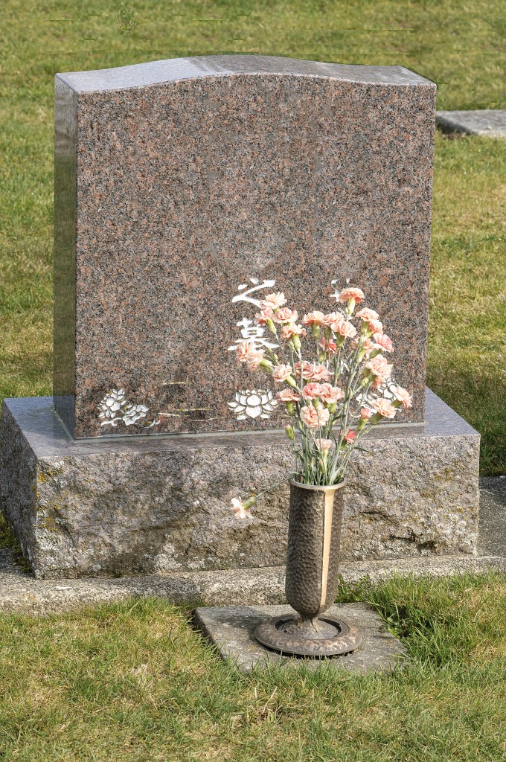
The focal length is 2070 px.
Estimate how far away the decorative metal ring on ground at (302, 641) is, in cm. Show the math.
Edges: (254, 632), (362, 640)
True span ≈ 32.0 cm
Span in pixels = sqrt((362 - 254)^2 + (640 - 632)^2) = 108 px
Depth = focal length * true span / span in pixels = 2070 * 32.0 / 108 = 613.3 cm
